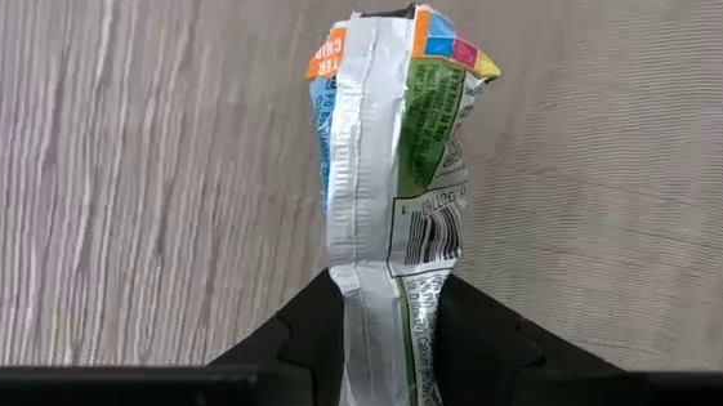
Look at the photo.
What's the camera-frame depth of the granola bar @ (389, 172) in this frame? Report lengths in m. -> The granola bar @ (389, 172) sits about 0.087 meters away.
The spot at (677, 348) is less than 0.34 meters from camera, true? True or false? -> true
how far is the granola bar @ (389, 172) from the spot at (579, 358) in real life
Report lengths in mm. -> 47 millimeters or so.
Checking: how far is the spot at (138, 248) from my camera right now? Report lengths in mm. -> It's about 133 millimeters away.
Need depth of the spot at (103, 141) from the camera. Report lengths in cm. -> Close to 12.6 centimeters.
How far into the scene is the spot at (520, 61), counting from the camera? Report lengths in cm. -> 13.7 centimeters or so.
